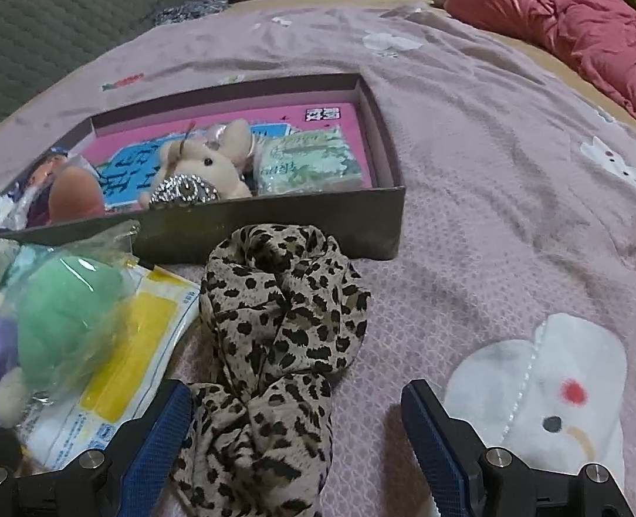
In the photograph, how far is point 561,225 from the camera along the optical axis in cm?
19.1

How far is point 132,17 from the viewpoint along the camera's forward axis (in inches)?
37.18

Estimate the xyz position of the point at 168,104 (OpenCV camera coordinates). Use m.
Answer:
(-0.153, -0.165, 0.334)

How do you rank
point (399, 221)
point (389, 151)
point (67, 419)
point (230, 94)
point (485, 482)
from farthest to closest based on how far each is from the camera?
point (230, 94)
point (389, 151)
point (399, 221)
point (67, 419)
point (485, 482)

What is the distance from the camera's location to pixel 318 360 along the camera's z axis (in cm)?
10.9

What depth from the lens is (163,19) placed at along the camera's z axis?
1.071 meters

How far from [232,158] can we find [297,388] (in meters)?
0.134

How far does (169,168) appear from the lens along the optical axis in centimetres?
16.6

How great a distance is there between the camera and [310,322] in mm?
112

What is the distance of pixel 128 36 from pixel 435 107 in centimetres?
116.1

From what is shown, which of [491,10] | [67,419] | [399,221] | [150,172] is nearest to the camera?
[67,419]

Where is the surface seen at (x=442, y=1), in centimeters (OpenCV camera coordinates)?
(47.9, -98.4, 106.3)

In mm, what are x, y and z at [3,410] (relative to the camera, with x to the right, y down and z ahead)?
(-129, 59, 97)

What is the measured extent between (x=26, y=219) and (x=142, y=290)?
135 millimetres

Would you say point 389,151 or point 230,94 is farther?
point 230,94

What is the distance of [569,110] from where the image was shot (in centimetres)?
33.1

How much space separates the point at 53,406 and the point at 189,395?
0.221ft

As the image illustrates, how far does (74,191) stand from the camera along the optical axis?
183mm

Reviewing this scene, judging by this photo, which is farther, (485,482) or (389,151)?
(389,151)

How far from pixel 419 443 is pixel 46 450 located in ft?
0.456

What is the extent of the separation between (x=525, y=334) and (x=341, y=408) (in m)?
0.084

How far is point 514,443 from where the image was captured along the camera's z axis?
10.4 centimetres

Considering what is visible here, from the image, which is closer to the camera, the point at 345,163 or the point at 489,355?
the point at 489,355
